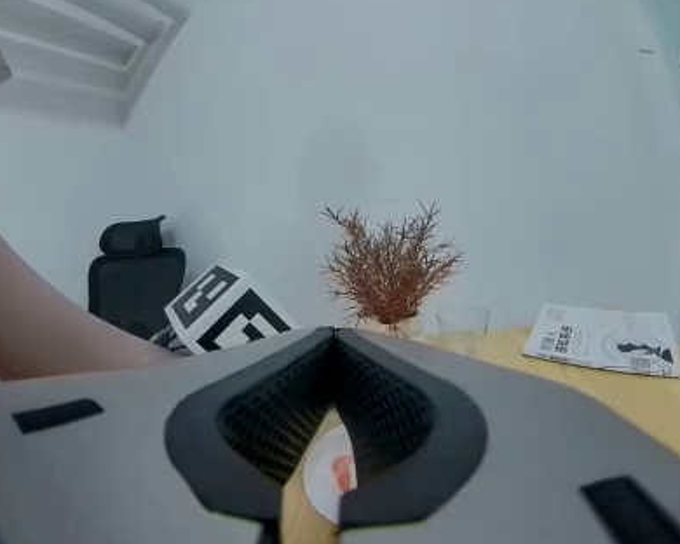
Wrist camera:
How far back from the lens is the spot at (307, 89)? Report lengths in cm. About 71.5 centimeters.
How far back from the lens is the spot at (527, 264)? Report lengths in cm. About 70.2 centimeters.
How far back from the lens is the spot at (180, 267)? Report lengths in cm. About 89.6 centimeters.
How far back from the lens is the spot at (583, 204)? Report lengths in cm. About 60.3 centimeters.
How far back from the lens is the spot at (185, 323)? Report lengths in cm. About 16.8 centimeters.
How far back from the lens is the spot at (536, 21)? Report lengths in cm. About 45.3 centimeters.
